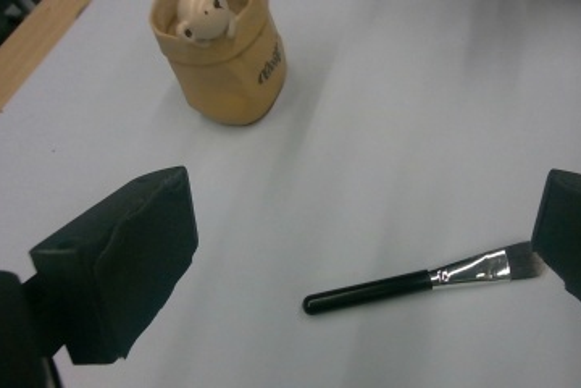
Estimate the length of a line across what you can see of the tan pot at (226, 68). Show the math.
Actual size ≈ 8.0 cm
Edge pixels: (170, 62), (284, 62)
Size in the image = 284 - 170 = 114 px
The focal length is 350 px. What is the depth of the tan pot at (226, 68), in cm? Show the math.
Distance from the camera = focal length · actual size / size in the image = 350 · 8.0 / 114 = 24.6 cm
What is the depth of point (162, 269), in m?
0.068
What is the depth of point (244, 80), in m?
0.235
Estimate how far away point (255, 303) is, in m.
0.214
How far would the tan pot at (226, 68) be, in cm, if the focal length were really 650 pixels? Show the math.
Distance from the camera = focal length · actual size / size in the image = 650 · 8.0 / 114 = 45.6 cm
